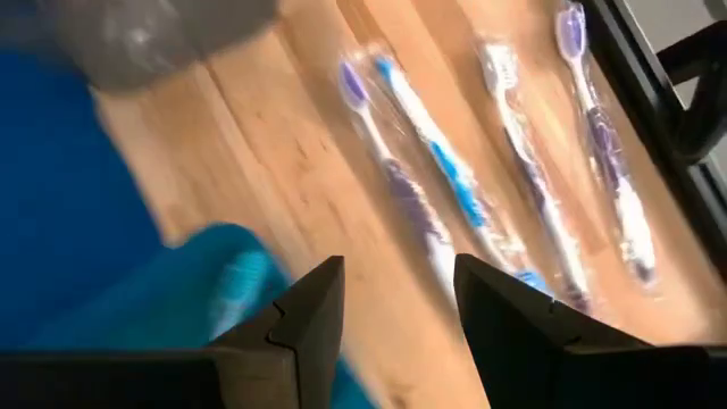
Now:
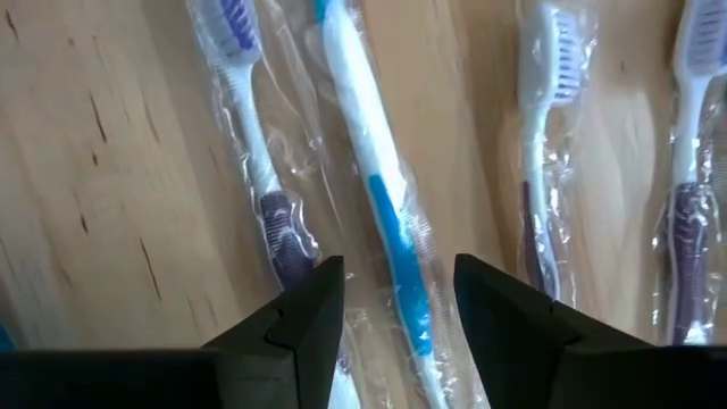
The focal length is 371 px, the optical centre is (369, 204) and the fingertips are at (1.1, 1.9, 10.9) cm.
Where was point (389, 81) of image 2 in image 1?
[427, 99]
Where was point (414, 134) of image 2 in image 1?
[443, 117]
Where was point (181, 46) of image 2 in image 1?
[333, 108]
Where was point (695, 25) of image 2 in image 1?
[562, 32]
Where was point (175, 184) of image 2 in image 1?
[341, 170]
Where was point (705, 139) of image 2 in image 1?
[588, 82]
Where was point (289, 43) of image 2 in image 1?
[379, 92]
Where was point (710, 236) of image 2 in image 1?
[611, 134]
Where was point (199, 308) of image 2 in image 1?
[364, 231]
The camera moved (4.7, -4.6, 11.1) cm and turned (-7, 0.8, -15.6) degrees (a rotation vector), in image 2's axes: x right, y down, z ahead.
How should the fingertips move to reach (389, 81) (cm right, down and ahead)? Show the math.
In image 1: (427, 99)
Lens distortion: small
With the camera's turn undone = (427, 99) rotated by (7, -0.8, 15.6) degrees = (457, 69)
Shift in x = 457 − 389 = 68 px
Pixels from centre = 457 − 369 = 88 px
Depth = (focal length × move right − pixels from centre × move ahead) / shift = (371 × 4.7 − 88 × 11.1) / 68 = (1743.7 − 976.8) / 68 = 766.9 / 68 = 11.3 cm
Right of the camera = (x − centre x) × depth / focal length = (389 − 369) × 11.3 / 371 = 0.6 cm
Down from the camera = (y − centre y) × depth / focal length = (81 − 204) × 11.3 / 371 = -3.7 cm
From the fingertips = (right, down, depth) − fingertips = (0.6, -3.7, 11.3) − (1.1, 1.9, 10.9) = (-0.5, -5.6, 0.4) cm
If I closed now, would that point be between the fingertips? no
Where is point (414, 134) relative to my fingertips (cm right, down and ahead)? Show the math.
In image 1: (443, 117)
Lens distortion: small
With the camera's turn undone = (443, 117) rotated by (7, -0.8, 15.6) degrees = (468, 92)
Shift in x = 468 − 414 = 54 px
Pixels from centre = 468 − 369 = 99 px
Depth = (focal length × move right − pixels from centre × move ahead) / shift = (371 × 4.7 − 99 × 11.1) / 54 = (1743.7 − 1098.9) / 54 = 644.8 / 54 = 11.9 cm
Right of the camera = (x − centre x) × depth / focal length = (414 − 369) × 11.9 / 371 = 1.4 cm
Down from the camera = (y − centre y) × depth / focal length = (134 − 204) × 11.9 / 371 = -2.2 cm
From the fingertips = (right, down, depth) − fingertips = (1.4, -2.2, 11.9) − (1.1, 1.9, 10.9) = (0.3, -4.1, 1.0) cm
If I closed now, would that point be between the fingertips? no
